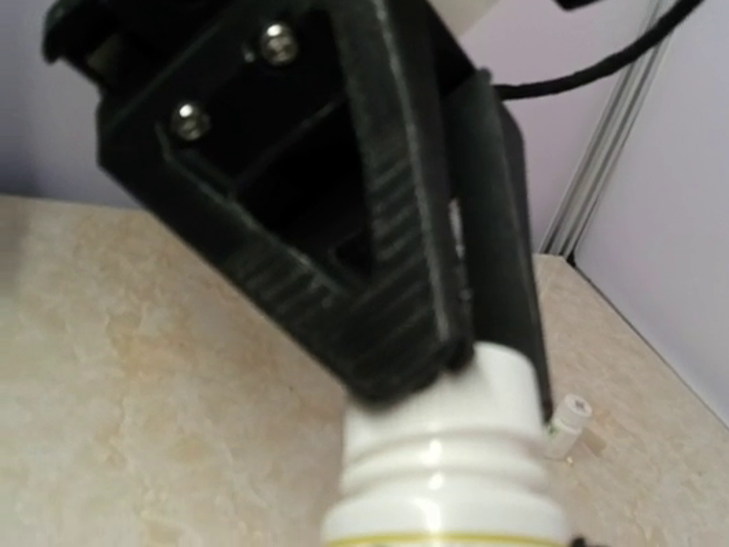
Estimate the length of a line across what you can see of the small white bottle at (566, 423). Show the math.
Real span ≈ 5.6 cm
Edge pixels: (547, 458), (582, 398)
Span in the image = sqrt((582 - 547)^2 + (458 - 398)^2) = 69 px
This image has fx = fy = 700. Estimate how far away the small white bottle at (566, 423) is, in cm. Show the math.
Distance = focal length * real span / span in the image = 700 * 5.6 / 69 = 56.8 cm
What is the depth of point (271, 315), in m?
0.098
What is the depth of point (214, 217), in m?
0.106
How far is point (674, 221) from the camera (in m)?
0.836
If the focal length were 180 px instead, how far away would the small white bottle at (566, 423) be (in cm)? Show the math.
Distance = focal length * real span / span in the image = 180 * 5.6 / 69 = 14.6 cm
